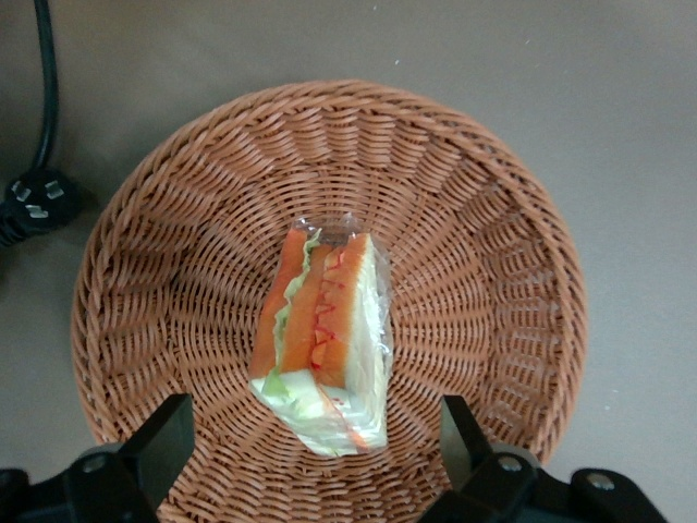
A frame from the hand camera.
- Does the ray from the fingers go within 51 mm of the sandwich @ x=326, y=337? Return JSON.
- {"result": true}
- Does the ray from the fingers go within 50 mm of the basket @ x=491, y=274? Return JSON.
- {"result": false}
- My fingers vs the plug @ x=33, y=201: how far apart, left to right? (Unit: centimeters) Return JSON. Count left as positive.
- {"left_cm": 17.3}
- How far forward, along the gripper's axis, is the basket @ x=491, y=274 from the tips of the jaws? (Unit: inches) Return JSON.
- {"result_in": 4.7}
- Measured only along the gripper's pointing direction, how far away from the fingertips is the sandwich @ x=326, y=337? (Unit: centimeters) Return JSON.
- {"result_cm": 1.4}
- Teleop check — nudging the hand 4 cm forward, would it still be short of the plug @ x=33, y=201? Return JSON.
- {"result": true}
